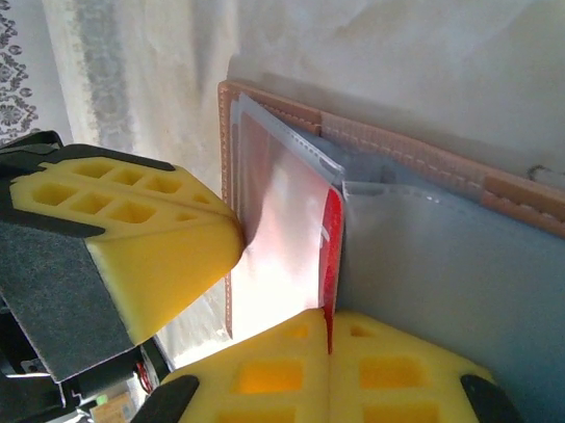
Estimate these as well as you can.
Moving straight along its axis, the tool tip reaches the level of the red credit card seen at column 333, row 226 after 0.8 centimetres.
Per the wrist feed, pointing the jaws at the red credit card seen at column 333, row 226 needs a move up.
